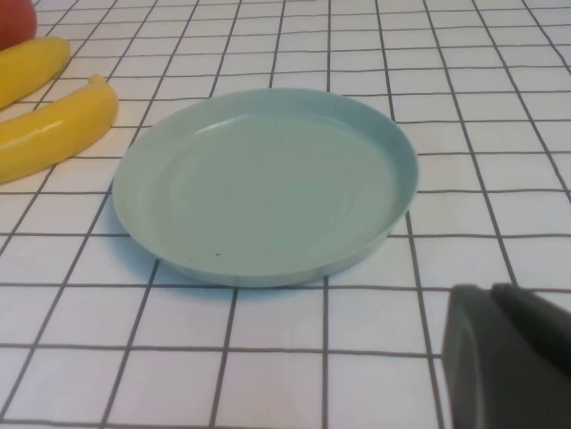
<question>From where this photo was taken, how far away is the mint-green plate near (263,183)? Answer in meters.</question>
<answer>0.374</answer>
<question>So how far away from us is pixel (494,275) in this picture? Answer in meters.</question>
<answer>0.305</answer>
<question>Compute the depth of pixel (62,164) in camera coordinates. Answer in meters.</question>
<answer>0.409</answer>
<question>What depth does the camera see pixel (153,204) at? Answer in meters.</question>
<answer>0.364</answer>
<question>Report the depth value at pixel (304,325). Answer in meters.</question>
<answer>0.288</answer>
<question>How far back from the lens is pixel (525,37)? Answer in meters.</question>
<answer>0.519</answer>
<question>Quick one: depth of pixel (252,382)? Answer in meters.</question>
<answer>0.265</answer>
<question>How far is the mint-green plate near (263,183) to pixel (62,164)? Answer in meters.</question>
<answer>0.157</answer>
